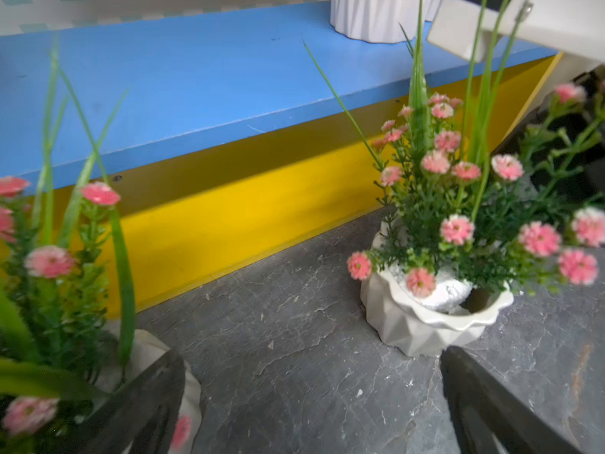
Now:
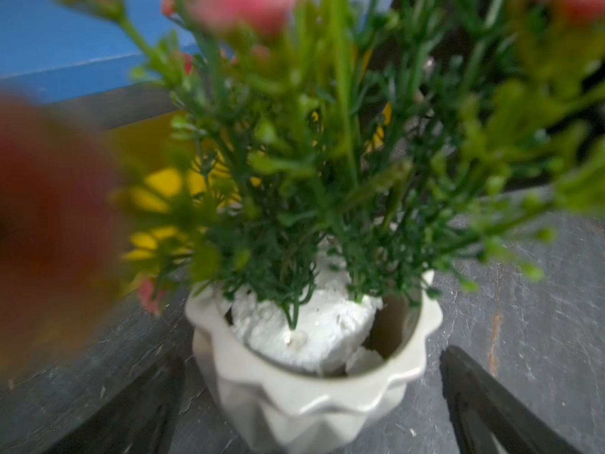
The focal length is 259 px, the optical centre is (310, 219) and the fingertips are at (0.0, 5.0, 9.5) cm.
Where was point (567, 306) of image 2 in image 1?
out of view
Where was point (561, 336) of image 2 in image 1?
out of view
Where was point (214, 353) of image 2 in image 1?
[390, 289]
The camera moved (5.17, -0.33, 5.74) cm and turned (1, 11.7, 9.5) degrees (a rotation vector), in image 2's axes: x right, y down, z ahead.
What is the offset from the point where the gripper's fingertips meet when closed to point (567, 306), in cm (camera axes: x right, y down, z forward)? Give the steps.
Match in image 1: out of view, so can't triangulate
Depth: about 21.6 cm
Right of the camera: about 21.5 cm
Down from the camera: about 6.9 cm
From the fingertips = (right, down, depth) - fingertips = (21.5, 6.9, 21.6) - (0.0, 5.0, 9.5) = (21.5, 1.9, 12.1) cm
Between the fingers? no
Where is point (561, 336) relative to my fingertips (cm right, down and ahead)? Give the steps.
Match in image 1: out of view, so can't triangulate
Depth: about 19.9 cm
Right of the camera: about 19.3 cm
Down from the camera: about 8.5 cm
From the fingertips = (right, down, depth) - fingertips = (19.3, 8.5, 19.9) - (0.0, 5.0, 9.5) = (19.3, 3.5, 10.4) cm
Between the fingers? no
